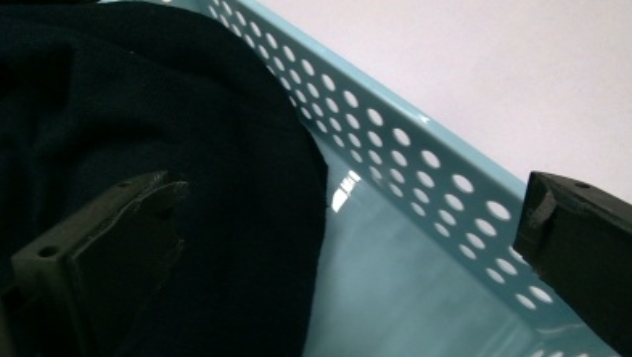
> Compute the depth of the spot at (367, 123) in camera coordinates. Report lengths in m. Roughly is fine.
The spot at (367, 123) appears at a camera distance of 0.16 m.
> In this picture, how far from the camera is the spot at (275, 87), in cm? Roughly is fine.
The spot at (275, 87) appears at a camera distance of 20 cm.
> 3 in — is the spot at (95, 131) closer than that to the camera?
no
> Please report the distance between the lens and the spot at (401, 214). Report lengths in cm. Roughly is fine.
The z-distance from the camera to the spot at (401, 214) is 20 cm.
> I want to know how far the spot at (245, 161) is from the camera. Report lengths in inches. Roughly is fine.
The estimated depth of the spot at (245, 161) from the camera is 6 in.
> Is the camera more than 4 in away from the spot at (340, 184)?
yes
